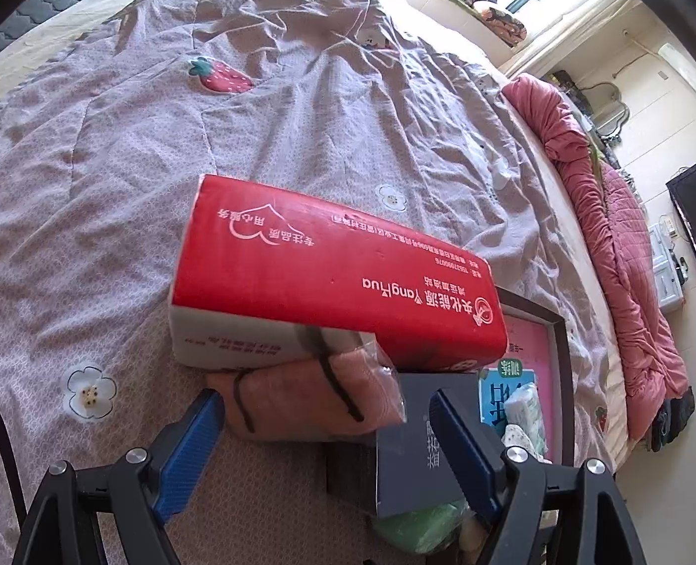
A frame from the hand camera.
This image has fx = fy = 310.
Looking through the camera, the spot at pixel 123,171 is about 16 cm away.
The real-world distance between the spot at pixel 545,284 and the spot at pixel 149,224 is approximately 47 cm.
The depth at the spot at pixel 149,224 is 16 cm.
Straight-line distance, the spot at pixel 123,171 to the spot at pixel 553,156: 109 cm.
From where the picture was taken, the spot at pixel 394,144 is about 32 cm away.
The z-distance from the camera to the spot at pixel 567,361 is 30 cm.
The z-distance from the camera to the spot at pixel 553,156 is 78 cm.
